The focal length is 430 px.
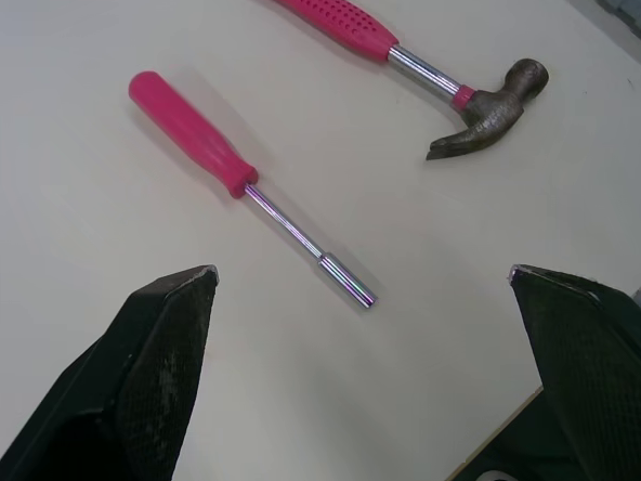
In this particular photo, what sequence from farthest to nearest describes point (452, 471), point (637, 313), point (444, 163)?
point (444, 163), point (452, 471), point (637, 313)

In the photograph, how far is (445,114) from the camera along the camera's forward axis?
229mm

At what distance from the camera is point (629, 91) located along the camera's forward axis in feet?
0.714

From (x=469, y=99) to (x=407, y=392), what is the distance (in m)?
0.151

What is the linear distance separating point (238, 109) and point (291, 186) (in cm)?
6.0

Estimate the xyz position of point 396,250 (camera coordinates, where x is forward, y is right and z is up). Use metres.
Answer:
(0.212, 0.039, -0.005)

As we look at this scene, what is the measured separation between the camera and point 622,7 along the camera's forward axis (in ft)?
0.740

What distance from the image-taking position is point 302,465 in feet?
0.610

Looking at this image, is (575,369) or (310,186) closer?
(575,369)

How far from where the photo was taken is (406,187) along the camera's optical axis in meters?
0.221

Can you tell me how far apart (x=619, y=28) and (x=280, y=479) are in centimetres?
29.1

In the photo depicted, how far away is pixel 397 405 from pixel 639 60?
222 millimetres

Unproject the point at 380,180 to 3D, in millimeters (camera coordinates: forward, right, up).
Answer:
(224, 32, 32)

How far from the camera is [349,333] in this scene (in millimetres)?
203

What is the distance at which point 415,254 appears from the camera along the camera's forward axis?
21.0cm

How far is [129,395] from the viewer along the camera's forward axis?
0.059m

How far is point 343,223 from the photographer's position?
0.220 meters

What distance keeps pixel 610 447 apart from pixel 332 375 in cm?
14.1

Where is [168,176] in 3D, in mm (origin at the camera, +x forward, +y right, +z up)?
(242, -86, 36)

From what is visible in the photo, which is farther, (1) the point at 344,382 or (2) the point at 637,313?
(1) the point at 344,382

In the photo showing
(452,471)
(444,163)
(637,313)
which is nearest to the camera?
(637,313)

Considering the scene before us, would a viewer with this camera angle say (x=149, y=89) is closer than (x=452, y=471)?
No

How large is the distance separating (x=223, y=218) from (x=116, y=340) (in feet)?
0.553
